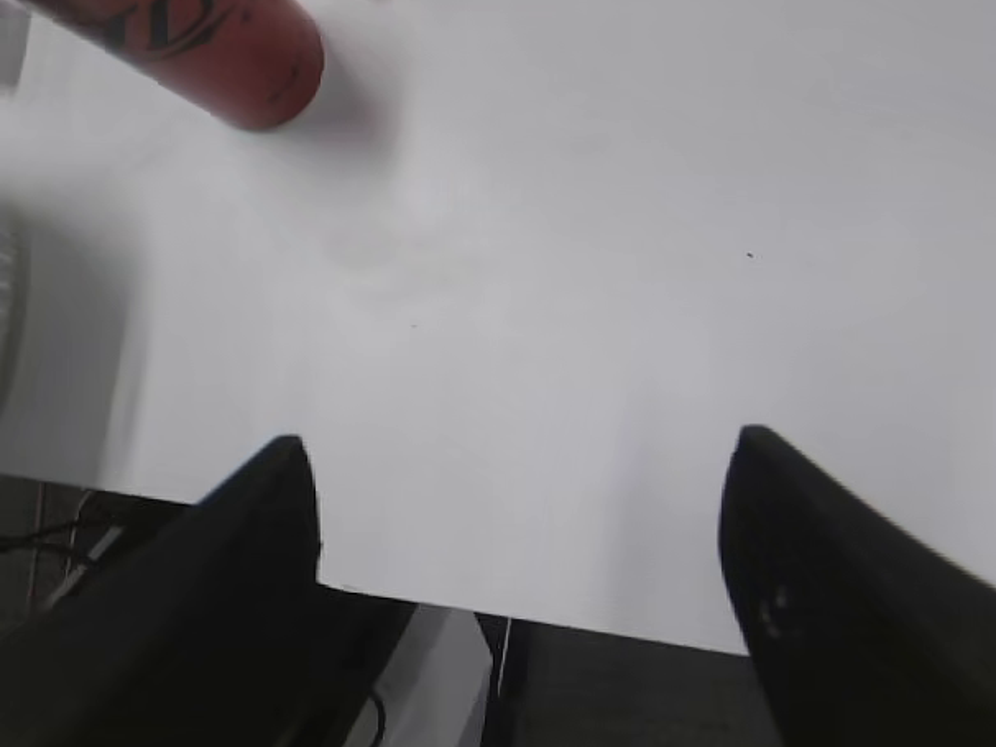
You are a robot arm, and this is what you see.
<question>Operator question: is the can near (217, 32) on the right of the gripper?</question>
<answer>no</answer>
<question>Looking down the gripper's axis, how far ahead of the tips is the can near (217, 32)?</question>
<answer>approx. 162mm</answer>
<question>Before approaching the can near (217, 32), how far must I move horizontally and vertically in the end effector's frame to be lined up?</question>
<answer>88mm left, 54mm up</answer>
